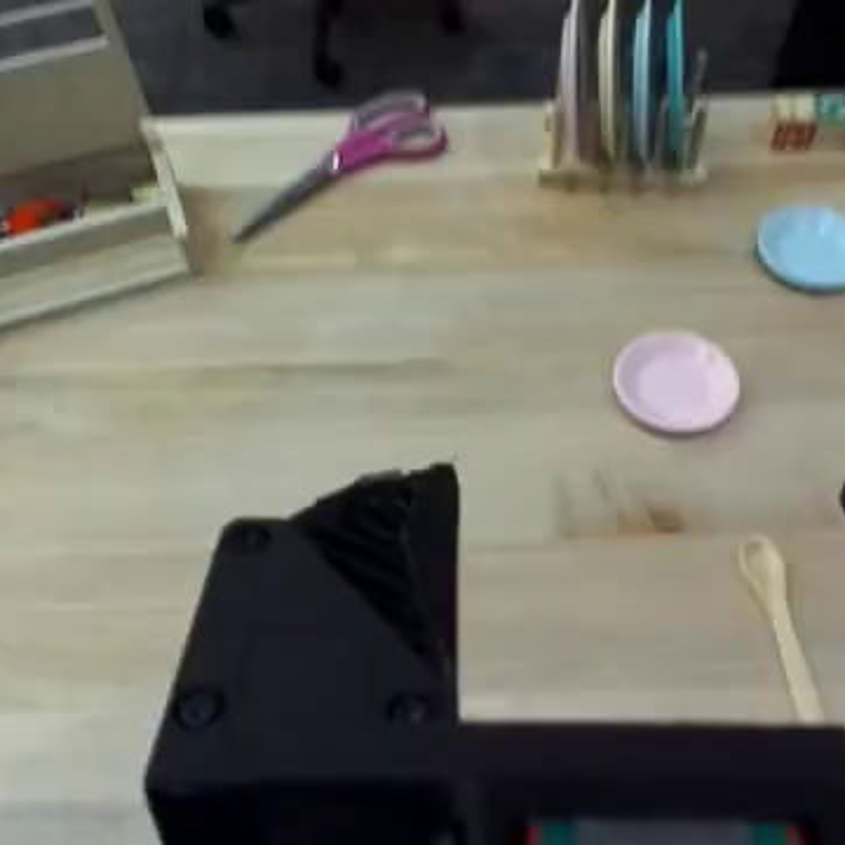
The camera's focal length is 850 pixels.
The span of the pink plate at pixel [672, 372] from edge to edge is 79 mm.
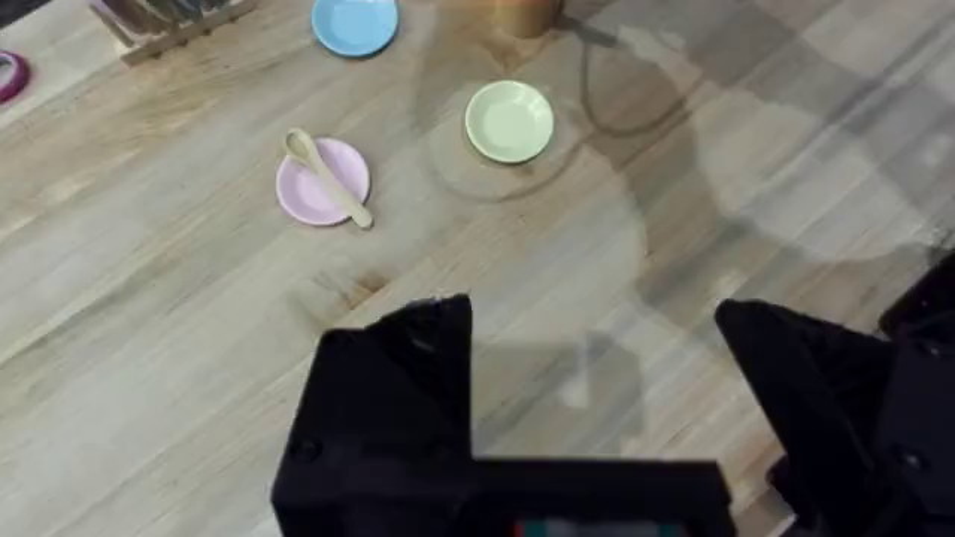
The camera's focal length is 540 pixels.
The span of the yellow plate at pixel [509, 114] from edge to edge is 78 mm.
